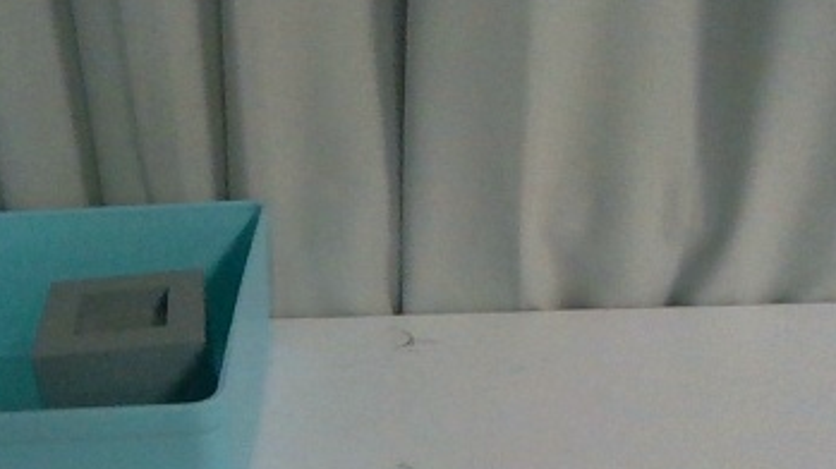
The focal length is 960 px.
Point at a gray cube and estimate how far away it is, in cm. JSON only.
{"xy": [120, 338], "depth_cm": 50.1}
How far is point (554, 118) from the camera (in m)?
0.608
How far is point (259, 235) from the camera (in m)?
0.579
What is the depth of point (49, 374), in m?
0.494
